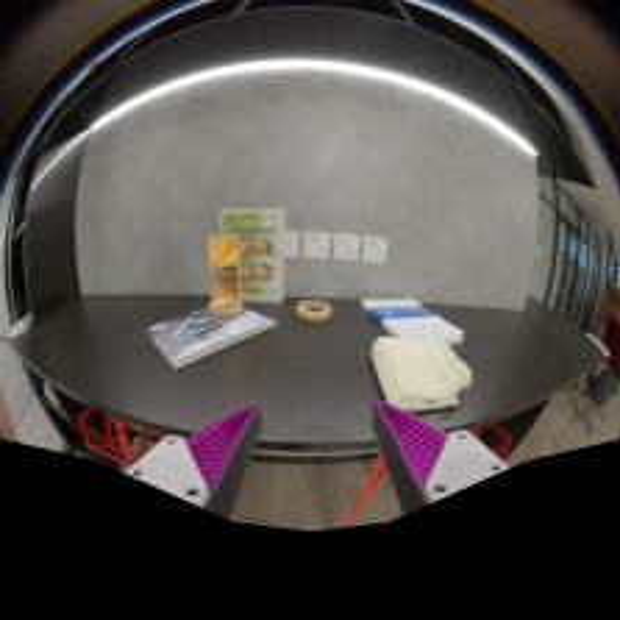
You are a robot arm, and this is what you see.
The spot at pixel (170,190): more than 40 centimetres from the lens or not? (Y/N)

Y.

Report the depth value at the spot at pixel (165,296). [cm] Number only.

83.7

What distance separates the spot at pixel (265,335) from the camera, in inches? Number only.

24.1

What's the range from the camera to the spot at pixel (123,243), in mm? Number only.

747

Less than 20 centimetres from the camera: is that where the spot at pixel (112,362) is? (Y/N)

N.

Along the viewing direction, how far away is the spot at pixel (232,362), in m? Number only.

0.492

